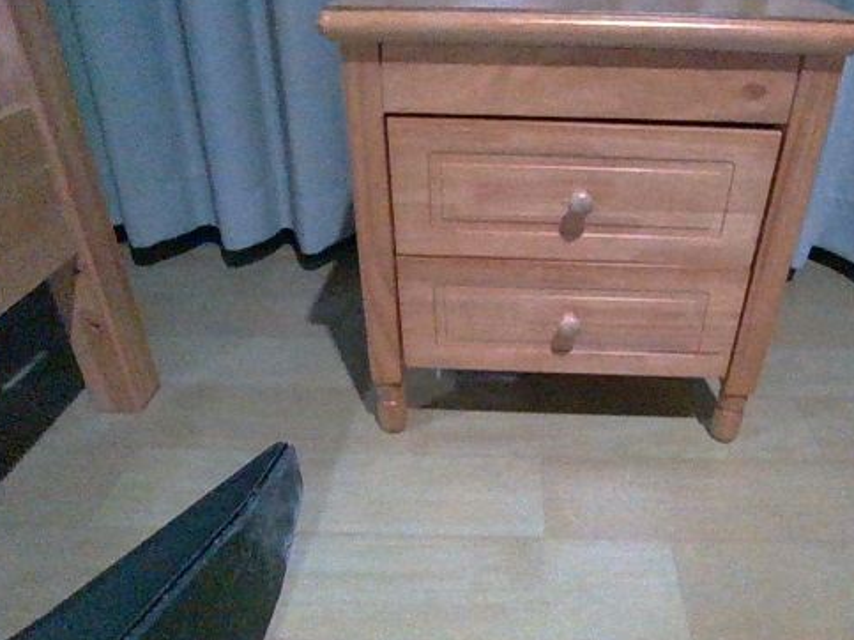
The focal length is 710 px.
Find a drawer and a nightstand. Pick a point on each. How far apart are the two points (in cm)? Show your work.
Drawer: at (487, 188), depth ≈ 67.8 cm
Nightstand: at (584, 147), depth ≈ 65.8 cm
Difference across the image ≈ 9.7 cm
Depth difference = 67.8 - 65.8 = 2.0 cm
Straight-line distance = √(difference across the image² + depth difference²) = √(9.7² + 2.0²) = 9.9 cm
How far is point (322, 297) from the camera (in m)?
1.161
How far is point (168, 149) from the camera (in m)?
1.121
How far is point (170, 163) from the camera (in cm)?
113.2
